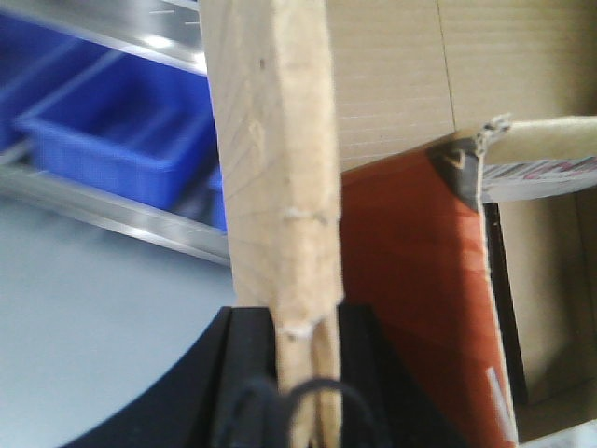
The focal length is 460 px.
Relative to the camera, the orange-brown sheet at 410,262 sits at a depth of 153 millimeters.
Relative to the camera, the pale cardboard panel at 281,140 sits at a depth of 80 millimeters.
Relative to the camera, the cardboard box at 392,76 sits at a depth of 287 millimeters.
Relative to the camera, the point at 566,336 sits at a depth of 298 millimeters.
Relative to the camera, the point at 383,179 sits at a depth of 167 millimeters.
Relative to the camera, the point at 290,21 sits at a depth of 75 millimeters.
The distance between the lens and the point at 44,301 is 1122 millimeters.
